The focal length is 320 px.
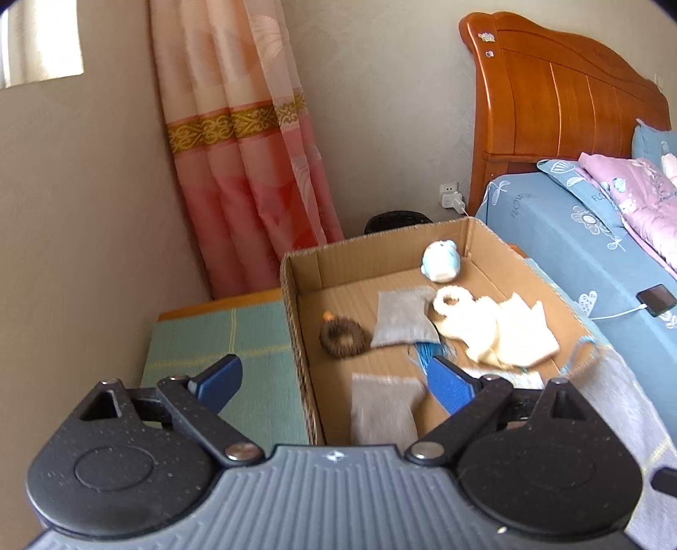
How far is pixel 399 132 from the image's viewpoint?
102.4 cm

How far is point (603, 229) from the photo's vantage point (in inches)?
26.66

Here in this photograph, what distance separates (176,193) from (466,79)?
1063mm

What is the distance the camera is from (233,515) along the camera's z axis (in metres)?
0.041

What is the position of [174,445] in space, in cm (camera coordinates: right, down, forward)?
(-3.6, 3.6, 5.7)

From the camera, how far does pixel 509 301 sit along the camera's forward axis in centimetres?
33.1

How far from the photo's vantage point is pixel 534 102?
2.720ft

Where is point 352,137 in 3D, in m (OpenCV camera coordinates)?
(0.061, -0.508, 1.005)

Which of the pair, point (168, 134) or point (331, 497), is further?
point (168, 134)

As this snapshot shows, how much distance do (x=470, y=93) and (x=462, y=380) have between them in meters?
1.235

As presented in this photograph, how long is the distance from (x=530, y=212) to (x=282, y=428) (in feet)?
2.912

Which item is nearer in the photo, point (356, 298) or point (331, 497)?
point (331, 497)

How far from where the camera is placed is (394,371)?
0.288 m

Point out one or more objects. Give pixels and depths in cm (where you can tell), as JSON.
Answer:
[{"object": "box", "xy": [296, 322]}, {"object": "grey pouch", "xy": [402, 317], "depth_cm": 31.6}, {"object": "pale blue plush", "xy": [442, 260], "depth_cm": 35.7}, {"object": "green mat", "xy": [220, 339], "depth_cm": 36.3}]

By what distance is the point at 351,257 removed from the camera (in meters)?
0.379

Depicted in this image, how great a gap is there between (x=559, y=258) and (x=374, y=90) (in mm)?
788

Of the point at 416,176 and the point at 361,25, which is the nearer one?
the point at 361,25

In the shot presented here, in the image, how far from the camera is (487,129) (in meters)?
0.883
